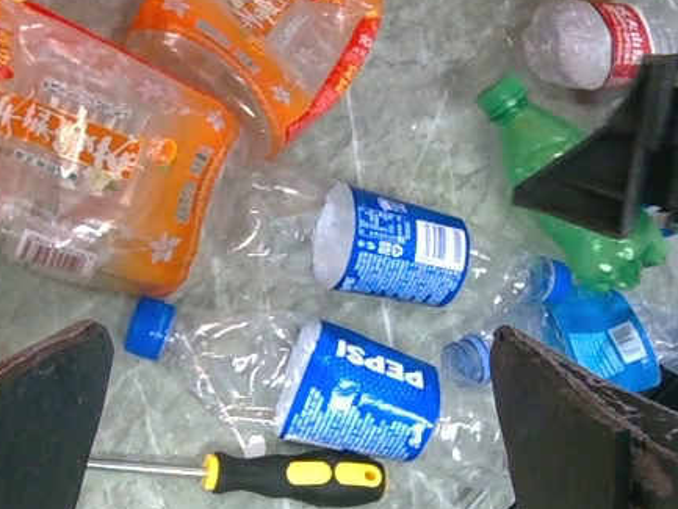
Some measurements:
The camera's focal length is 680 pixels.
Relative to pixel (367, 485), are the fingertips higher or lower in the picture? higher
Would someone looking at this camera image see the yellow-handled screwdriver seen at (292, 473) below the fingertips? yes
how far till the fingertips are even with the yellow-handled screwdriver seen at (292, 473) 5.5 cm
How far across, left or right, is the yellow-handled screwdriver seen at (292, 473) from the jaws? left 1.2 cm
